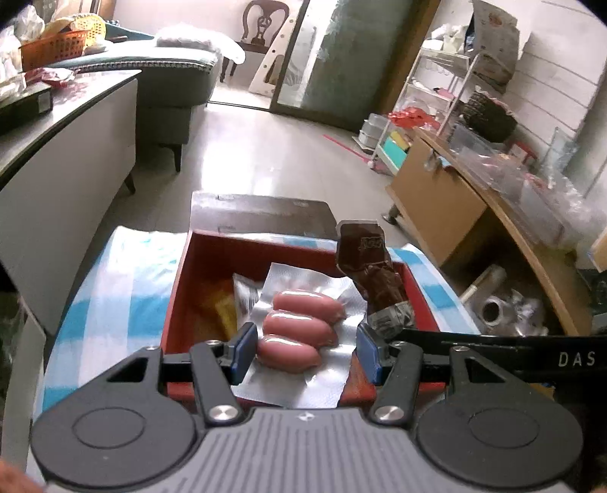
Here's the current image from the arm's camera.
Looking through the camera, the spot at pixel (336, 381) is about 5 in away.
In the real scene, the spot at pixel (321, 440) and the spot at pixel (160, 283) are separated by 12 in, point to point.
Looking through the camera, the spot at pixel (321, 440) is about 2 in away.
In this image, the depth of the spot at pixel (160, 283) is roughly 12 in.
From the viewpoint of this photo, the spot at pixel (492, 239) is 26 in away.
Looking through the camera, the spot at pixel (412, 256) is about 21 in away.
